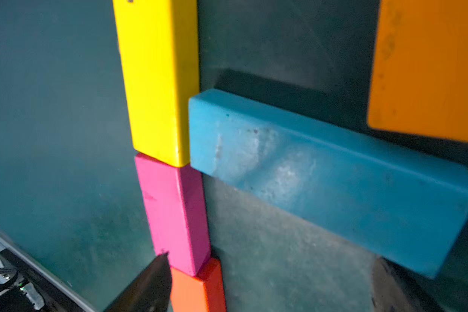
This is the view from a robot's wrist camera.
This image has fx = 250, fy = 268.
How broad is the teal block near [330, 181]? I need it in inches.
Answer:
Something like 1.5 in.
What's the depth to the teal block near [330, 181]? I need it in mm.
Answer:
The depth is 78 mm.
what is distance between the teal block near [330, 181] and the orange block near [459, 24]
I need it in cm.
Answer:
4.8 cm
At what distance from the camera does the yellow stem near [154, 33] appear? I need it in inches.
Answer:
It's roughly 3.7 in from the lens.
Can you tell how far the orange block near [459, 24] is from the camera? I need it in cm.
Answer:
It's 5.4 cm away.
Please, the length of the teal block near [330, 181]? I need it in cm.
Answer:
Somewhere around 9.0 cm.
